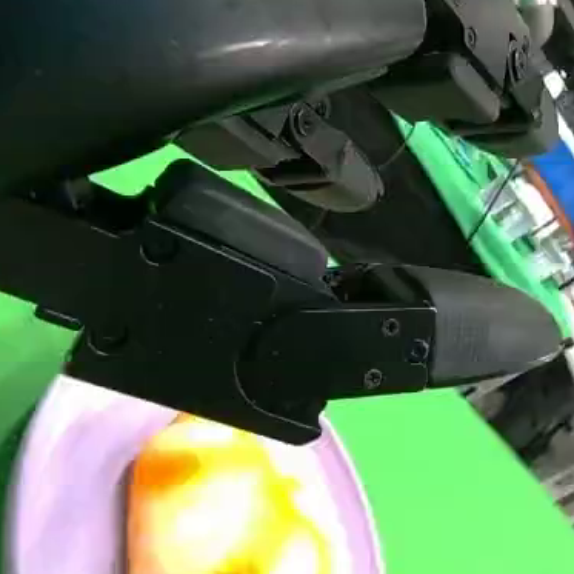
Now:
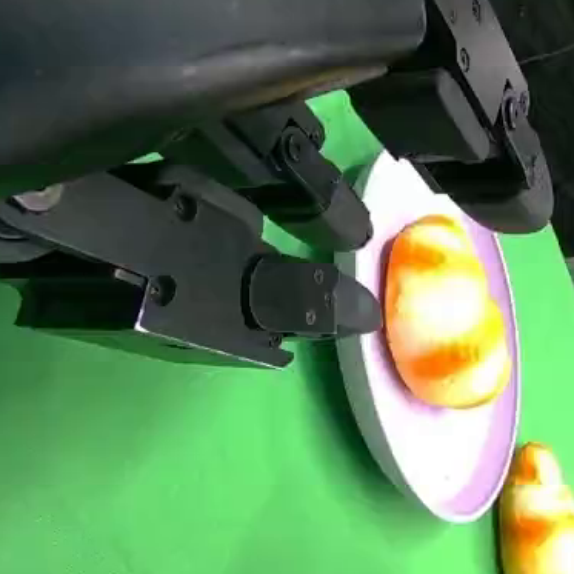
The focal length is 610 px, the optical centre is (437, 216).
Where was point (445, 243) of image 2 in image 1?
[201, 440]
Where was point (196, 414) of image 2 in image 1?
out of view
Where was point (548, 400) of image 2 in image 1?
[452, 548]
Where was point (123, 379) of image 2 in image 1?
out of view
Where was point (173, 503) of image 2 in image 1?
out of view
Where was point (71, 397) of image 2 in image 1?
out of view
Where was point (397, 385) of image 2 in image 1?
out of view
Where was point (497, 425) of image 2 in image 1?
out of view
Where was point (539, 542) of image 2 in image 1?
out of view
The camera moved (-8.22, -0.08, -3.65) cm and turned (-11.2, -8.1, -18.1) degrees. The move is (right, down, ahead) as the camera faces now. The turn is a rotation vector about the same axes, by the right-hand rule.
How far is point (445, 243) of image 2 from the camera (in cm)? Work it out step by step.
Match in image 1: (201, 440)
Lens distortion: small
With the camera's turn undone = (201, 440) rotated by (11.2, 8.1, 18.1) degrees = (267, 244)
Shift in x = 267 - 445 = -178 px
Pixels from centre = 267 - 437 = -170 px
Depth = (focal length × move right - pixels from centre × move ahead) / shift = (610 × (-8.22) - (-170) × (-3.65)) / (-178) = (-5014.2 - 620.5) / (-178) = -5634.7 / (-178) = 31.7 cm
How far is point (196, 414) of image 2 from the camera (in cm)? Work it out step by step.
Match in image 1: out of view, so can't triangulate
Depth ≈ 18.5 cm
